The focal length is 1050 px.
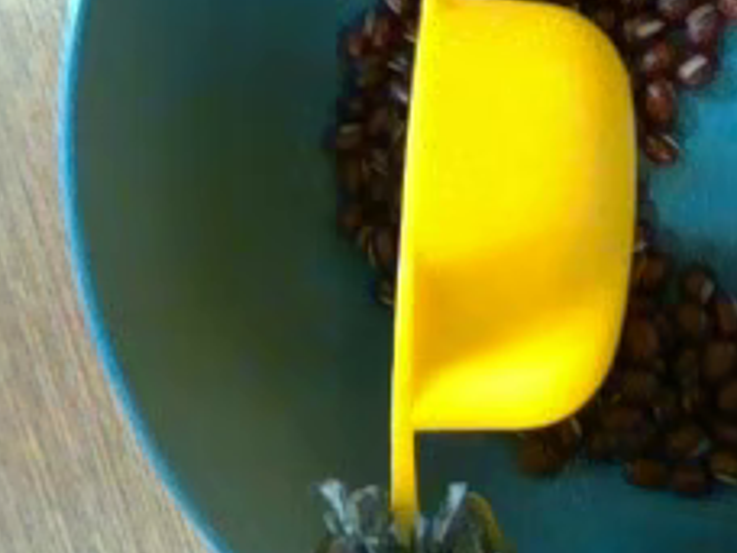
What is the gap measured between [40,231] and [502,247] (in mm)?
170

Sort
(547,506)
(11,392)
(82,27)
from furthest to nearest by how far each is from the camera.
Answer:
(11,392) → (547,506) → (82,27)

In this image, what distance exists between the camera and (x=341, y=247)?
0.202 meters

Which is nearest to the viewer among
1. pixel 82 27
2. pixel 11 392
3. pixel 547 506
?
pixel 82 27

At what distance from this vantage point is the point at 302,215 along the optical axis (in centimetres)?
19.6

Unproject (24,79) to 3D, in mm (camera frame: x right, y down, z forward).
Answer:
(-88, -51, 270)

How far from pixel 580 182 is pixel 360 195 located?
0.235 ft

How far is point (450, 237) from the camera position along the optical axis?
131mm

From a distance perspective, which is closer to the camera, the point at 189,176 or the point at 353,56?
the point at 189,176

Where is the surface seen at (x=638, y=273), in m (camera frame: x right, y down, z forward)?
(0.049, -0.001, 0.191)

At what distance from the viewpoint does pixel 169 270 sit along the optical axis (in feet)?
0.551

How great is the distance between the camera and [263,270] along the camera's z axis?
0.185 meters

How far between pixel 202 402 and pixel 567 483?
68mm

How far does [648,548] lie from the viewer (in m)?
0.177

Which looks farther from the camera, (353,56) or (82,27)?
(353,56)

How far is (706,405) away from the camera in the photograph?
0.612 ft

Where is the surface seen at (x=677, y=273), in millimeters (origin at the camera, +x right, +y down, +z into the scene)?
(57, -1, 191)

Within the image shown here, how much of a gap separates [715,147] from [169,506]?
0.155 metres

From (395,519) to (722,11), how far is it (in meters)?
0.130

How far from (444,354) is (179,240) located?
5.8 centimetres

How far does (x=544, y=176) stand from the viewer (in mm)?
135

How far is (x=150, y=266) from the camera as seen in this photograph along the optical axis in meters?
0.165
